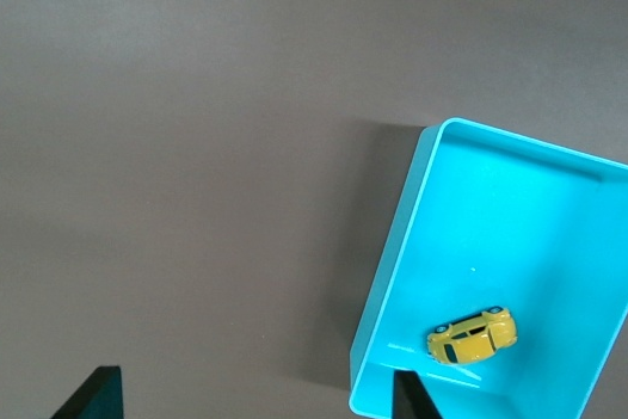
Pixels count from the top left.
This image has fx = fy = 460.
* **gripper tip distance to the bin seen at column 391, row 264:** 31.6 cm
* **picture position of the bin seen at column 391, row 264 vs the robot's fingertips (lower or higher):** higher
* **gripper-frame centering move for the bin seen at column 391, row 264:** right 11.2 cm, down 2.7 cm
